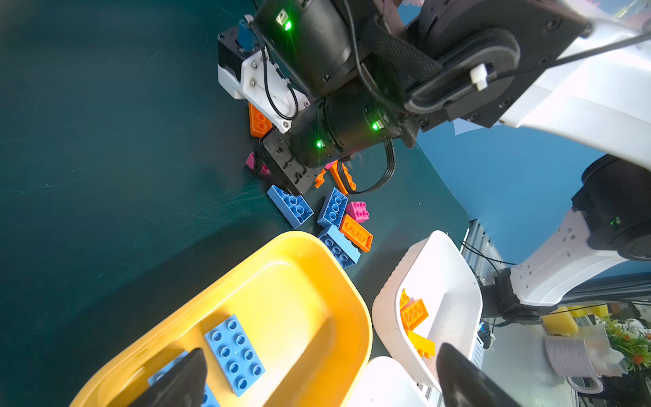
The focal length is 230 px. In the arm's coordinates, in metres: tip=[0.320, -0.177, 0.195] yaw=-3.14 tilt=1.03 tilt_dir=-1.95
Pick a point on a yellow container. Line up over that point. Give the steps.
Yellow container: at (292, 297)
Going straight down, the gripper lands at: (227, 351)
Offset right in the image ≈ 0.077 m
Offset up in the image ≈ 0.055 m
Image right, in the arm's axes = (cos(yaw), sin(yaw)) = (cos(-3.14), sin(-3.14)) = (-1.000, -0.002)
Image up, in the arm's axes = (-sin(yaw), cos(yaw)) = (0.002, -1.000)
Move = offset right × image right + offset up × image up = 0.077 × (-1.000, -0.002) + 0.055 × (0.002, -1.000) = (-0.077, -0.055) m
Goal = tip + move = (0.320, -0.177) + (-0.077, -0.055) = (0.243, -0.232) m
Distance to move = √((-0.077)² + (-0.055)²) = 0.095 m
Lined up before moving (within 0.02 m)? 0.095 ≥ 0.02, so no
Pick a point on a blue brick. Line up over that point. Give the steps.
Blue brick: at (238, 361)
Going straight down, the gripper lands at: (227, 351)
Offset right in the image ≈ 0.013 m
Offset up in the image ≈ -0.008 m
Image right, in the arm's axes = (cos(yaw), sin(yaw)) = (cos(-3.14), sin(-3.14)) = (-1.000, -0.002)
Image up, in the arm's axes = (-sin(yaw), cos(yaw)) = (0.002, -1.000)
Move = offset right × image right + offset up × image up = 0.013 × (-1.000, -0.002) + (-0.008) × (0.002, -1.000) = (-0.013, 0.008) m
Goal = tip + move = (0.320, -0.177) + (-0.013, 0.008) = (0.307, -0.169) m
Distance to move = √((-0.013)² + 0.008²) = 0.015 m
Lined up before moving (within 0.02 m)? 0.015 < 0.02, so yes
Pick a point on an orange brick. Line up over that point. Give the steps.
Orange brick: at (353, 231)
Going straight down, the gripper lands at: (227, 351)
Offset right in the image ≈ 0.180 m
Offset up in the image ≈ 0.162 m
Image right, in the arm's axes = (cos(yaw), sin(yaw)) = (cos(-3.14), sin(-3.14)) = (-1.000, -0.002)
Image up, in the arm's axes = (-sin(yaw), cos(yaw)) = (0.002, -1.000)
Move = offset right × image right + offset up × image up = 0.180 × (-1.000, -0.002) + 0.162 × (0.002, -1.000) = (-0.180, -0.162) m
Goal = tip + move = (0.320, -0.177) + (-0.180, -0.162) = (0.140, -0.339) m
Distance to move = √((-0.180)² + (-0.162)²) = 0.242 m
Lined up before moving (within 0.02 m)? 0.242 ≥ 0.02, so no
